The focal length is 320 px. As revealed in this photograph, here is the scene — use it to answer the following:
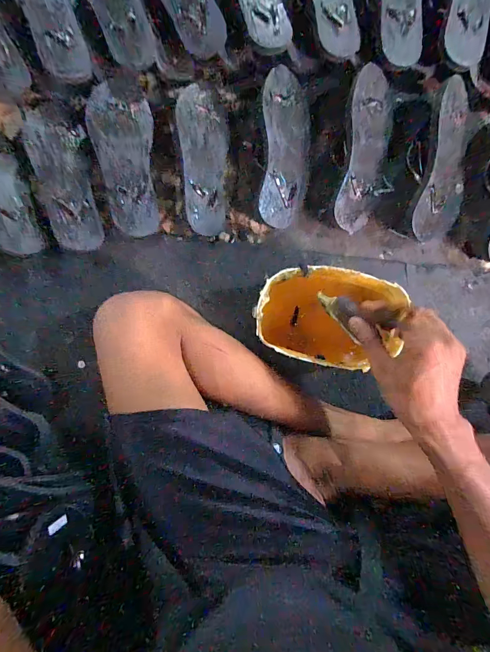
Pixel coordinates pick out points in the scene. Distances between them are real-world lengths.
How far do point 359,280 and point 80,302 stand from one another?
16.60 inches

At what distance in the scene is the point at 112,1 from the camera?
1.550 ft

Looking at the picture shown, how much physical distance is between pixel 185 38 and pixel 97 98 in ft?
0.54

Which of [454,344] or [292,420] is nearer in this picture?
[454,344]

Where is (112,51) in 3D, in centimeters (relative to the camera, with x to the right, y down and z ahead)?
(-20.4, -42.2, 49.5)

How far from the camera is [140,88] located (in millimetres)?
507

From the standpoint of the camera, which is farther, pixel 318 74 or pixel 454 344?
pixel 318 74

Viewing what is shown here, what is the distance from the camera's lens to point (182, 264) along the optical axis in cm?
52.4

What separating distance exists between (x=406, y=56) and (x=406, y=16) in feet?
0.16

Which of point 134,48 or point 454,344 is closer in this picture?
point 454,344

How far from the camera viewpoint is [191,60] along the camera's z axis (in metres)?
0.51

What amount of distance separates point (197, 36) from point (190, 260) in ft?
1.12

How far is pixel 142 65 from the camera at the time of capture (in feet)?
1.64

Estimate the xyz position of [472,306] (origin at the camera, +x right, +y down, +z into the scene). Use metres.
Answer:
(0.351, -0.031, 0.497)

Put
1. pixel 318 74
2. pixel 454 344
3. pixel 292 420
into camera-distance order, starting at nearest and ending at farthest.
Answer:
pixel 454 344 → pixel 292 420 → pixel 318 74

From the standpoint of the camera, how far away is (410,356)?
316 millimetres

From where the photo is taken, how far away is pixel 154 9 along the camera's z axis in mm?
478

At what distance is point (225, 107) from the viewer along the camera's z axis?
52.0 centimetres

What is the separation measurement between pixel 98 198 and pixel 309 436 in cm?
48.4

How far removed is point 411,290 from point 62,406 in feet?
1.89

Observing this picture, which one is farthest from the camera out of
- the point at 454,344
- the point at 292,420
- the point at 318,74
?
the point at 318,74

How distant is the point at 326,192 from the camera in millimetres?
520

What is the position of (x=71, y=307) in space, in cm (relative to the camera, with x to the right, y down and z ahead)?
(-28.0, -3.1, 52.0)
